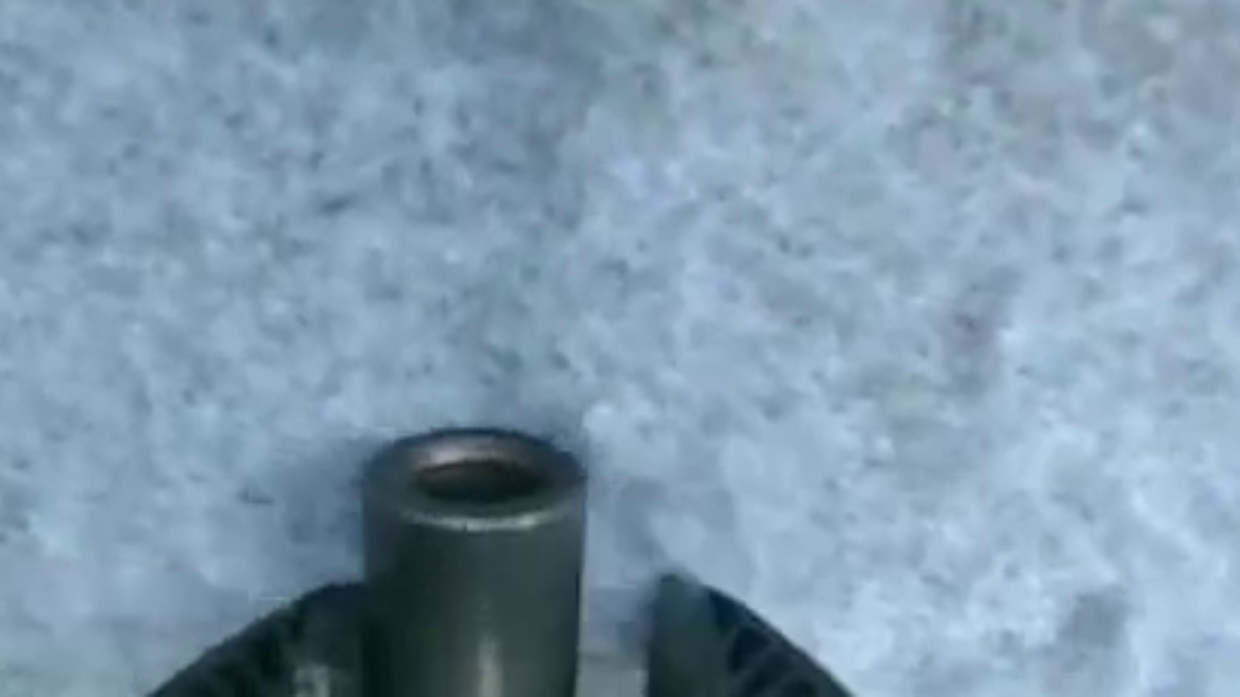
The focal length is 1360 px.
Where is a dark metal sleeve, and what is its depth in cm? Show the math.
Position in the image: (474, 513)
Edge pixels: (368, 653), (577, 653)
Apparent size = 577 − 368 = 209 px
Real size ≈ 1.7 cm
Depth = focal length × real size ÷ apparent size = 1360 × 1.7 ÷ 209 = 11.1 cm
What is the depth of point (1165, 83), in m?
0.10
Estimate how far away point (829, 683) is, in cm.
10.8
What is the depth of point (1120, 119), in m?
0.11
